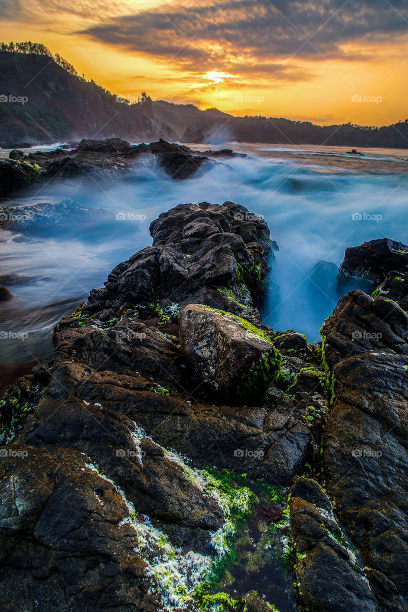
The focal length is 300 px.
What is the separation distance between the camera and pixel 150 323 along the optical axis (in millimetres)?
8810

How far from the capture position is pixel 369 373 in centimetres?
572

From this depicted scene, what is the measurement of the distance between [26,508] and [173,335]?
15.5ft

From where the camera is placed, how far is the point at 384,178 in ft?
113

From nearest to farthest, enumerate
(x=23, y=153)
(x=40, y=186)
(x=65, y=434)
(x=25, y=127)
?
(x=65, y=434) < (x=40, y=186) < (x=23, y=153) < (x=25, y=127)

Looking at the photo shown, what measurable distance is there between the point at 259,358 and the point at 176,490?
2574mm

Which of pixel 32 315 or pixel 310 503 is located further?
pixel 32 315

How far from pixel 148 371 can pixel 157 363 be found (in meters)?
0.27

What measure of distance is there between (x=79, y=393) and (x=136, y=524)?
2377 millimetres

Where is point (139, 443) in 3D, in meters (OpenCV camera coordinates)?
(-0.99, 2.08, 4.66)

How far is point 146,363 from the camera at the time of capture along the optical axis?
6355 mm

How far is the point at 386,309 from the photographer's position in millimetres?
6940

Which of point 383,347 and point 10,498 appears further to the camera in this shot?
point 383,347

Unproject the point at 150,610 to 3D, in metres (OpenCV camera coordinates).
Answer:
(-0.55, 3.11, 3.18)

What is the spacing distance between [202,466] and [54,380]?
10.1 feet

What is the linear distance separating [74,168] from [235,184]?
18104 mm

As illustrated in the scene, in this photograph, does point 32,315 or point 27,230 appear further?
point 27,230

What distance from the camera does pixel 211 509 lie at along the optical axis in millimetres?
4118

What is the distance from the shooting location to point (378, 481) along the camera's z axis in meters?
4.28

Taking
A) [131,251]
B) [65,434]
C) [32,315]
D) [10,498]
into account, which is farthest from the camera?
[131,251]

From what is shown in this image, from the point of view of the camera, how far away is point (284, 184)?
34558mm

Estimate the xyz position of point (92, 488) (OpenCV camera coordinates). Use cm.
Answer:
(-142, 231, 391)

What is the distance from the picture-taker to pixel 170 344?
280 inches
